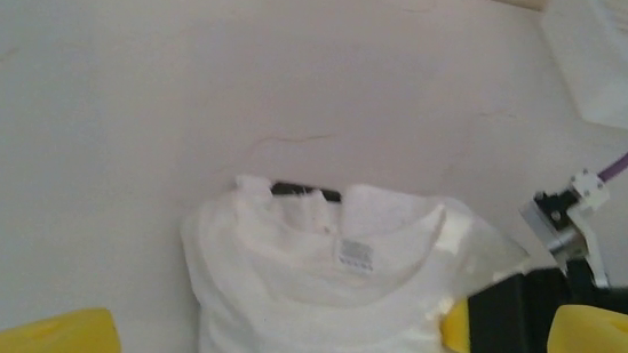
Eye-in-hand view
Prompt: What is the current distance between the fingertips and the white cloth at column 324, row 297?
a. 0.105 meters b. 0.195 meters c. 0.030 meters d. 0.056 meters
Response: b

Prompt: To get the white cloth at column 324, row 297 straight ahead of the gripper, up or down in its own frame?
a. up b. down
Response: b

